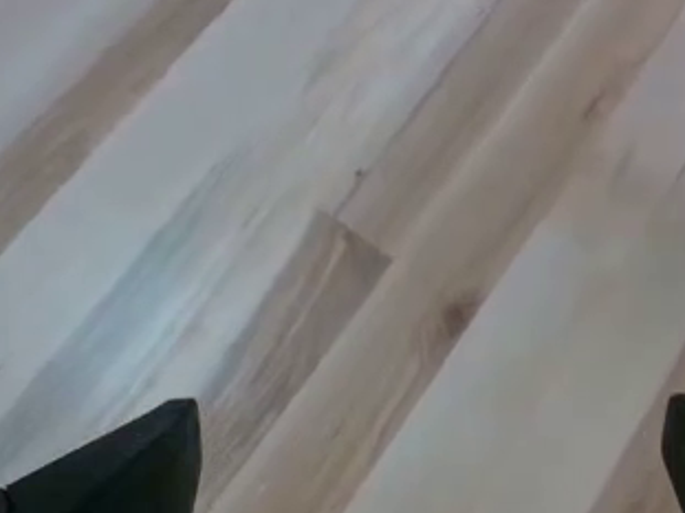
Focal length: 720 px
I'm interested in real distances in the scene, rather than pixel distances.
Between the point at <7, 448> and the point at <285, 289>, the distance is 12.7 cm.
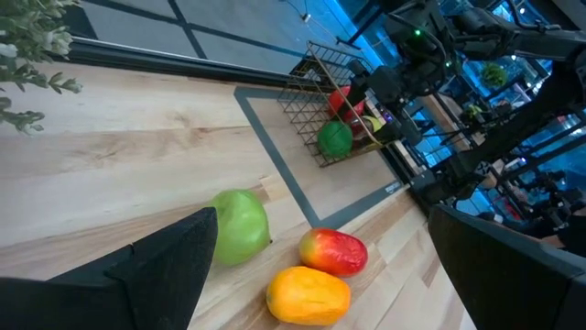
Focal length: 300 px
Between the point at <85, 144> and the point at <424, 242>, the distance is 66.0 cm.
